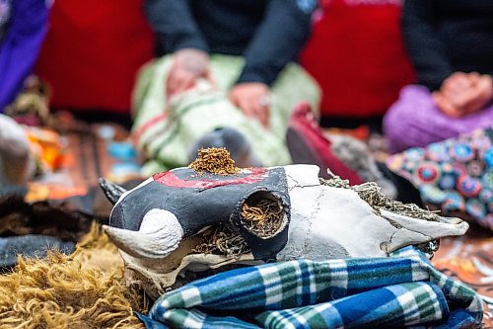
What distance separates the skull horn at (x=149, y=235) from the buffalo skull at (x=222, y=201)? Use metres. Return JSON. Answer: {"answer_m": 0.13}
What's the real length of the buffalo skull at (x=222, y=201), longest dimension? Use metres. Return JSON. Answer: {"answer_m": 0.53}
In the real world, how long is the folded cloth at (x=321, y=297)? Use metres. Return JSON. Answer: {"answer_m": 0.48}
